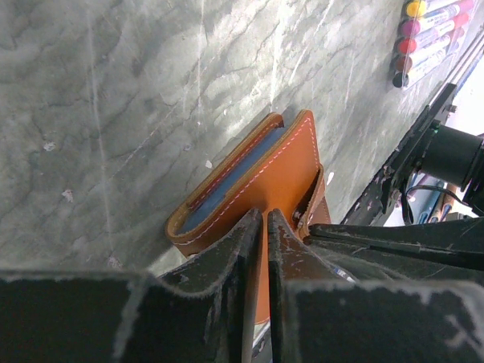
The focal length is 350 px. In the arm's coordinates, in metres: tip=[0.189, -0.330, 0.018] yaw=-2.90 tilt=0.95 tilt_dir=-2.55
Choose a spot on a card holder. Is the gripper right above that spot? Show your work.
Card holder: at (269, 176)
Where the gripper would land: (233, 197)
Offset right in the picture ≈ 0.006 m
Offset up in the picture ≈ 0.016 m
Picture right, in the arm's axes = (cos(yaw), sin(yaw)) = (cos(-2.90), sin(-2.90)) = (-0.971, -0.239)
Picture up, in the arm's axes = (-sin(yaw), cos(yaw)) = (0.239, -0.971)
Move = offset right × picture right + offset up × picture up = 0.006 × (-0.971, -0.239) + 0.016 × (0.239, -0.971) = (-0.002, -0.017) m
Goal = tip + move = (0.189, -0.330) + (-0.002, -0.017) = (0.187, -0.347) m
Distance to move = √((-0.002)² + (-0.017)²) = 0.017 m
Lined up (within 0.02 m)? 0.017 < 0.02, so yes
